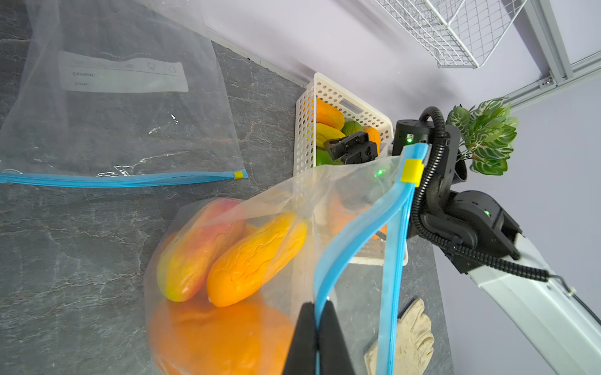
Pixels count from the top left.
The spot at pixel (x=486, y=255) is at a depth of 8.4 inches.
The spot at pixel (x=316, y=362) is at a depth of 2.8 inches.
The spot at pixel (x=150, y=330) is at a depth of 10.5 inches.
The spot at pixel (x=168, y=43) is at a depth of 15.0 inches.
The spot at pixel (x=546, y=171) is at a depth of 22.0 inches.
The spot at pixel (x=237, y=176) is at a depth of 15.2 inches.
